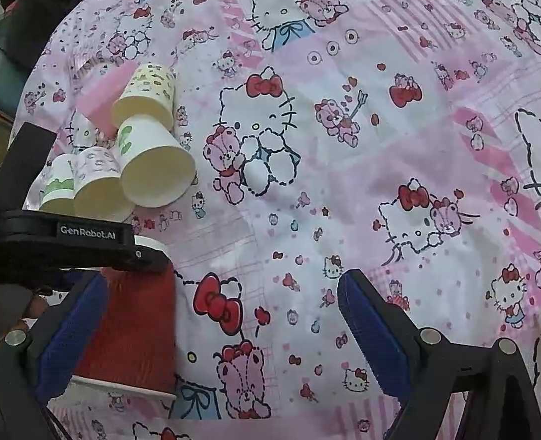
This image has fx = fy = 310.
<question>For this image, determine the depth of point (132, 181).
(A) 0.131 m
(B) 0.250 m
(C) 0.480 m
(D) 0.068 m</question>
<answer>(B) 0.250 m</answer>
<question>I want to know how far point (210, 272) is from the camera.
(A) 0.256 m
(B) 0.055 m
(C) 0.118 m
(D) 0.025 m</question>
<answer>(A) 0.256 m</answer>
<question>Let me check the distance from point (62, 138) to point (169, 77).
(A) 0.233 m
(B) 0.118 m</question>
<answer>(A) 0.233 m</answer>
